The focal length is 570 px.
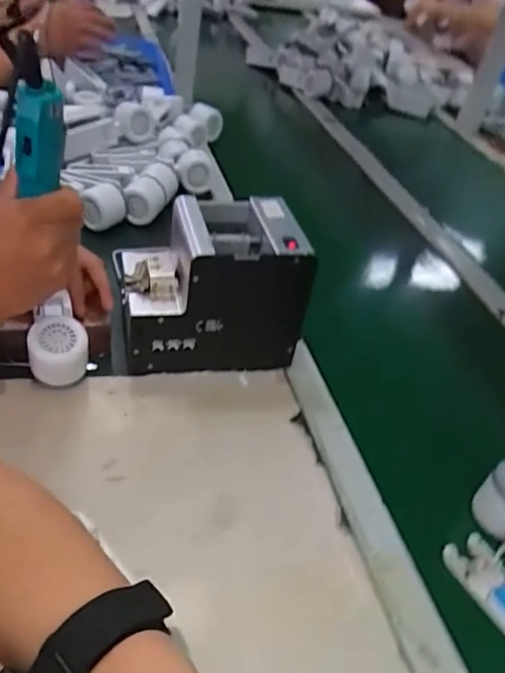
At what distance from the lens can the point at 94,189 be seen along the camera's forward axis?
2.648 feet

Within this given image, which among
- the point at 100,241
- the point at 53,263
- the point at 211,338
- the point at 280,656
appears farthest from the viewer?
the point at 100,241

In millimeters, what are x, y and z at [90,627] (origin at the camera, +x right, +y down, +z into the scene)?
(-67, 121, 217)

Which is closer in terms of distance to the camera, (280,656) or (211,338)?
(280,656)

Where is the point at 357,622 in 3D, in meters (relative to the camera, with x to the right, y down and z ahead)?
(0.079, 0.215, 0.412)

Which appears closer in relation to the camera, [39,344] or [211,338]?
[39,344]

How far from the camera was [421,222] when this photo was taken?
4.585 ft

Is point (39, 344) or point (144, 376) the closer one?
point (39, 344)

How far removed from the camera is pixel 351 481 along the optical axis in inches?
20.56

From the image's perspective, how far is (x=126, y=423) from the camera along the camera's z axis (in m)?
0.544

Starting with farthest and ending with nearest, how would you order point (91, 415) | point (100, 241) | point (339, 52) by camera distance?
point (339, 52), point (100, 241), point (91, 415)

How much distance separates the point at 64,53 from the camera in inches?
45.56

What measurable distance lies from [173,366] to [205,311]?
7.6 cm

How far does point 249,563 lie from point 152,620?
233mm

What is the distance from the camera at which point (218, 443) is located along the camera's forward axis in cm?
54.9

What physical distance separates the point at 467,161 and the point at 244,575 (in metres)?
1.472

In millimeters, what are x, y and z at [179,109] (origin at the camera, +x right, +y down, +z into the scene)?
(-135, -391, 1080)

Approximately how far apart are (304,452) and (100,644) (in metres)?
0.356

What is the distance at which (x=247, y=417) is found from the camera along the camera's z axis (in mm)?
581

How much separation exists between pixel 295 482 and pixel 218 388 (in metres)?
0.142

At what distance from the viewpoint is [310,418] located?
580 millimetres

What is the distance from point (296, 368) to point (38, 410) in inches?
10.99

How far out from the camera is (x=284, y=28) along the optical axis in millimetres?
2042
